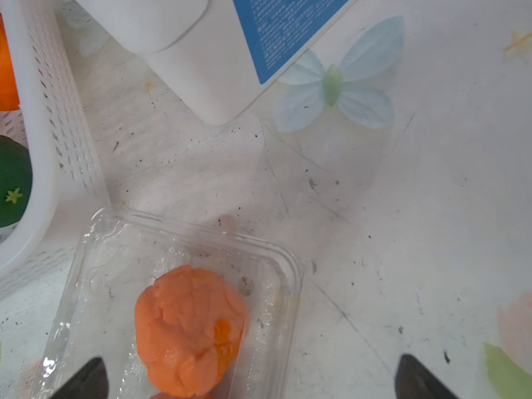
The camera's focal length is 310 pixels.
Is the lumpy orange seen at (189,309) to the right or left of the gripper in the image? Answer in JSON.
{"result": "left"}

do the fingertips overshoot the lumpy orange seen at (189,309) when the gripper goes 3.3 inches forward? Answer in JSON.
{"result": true}

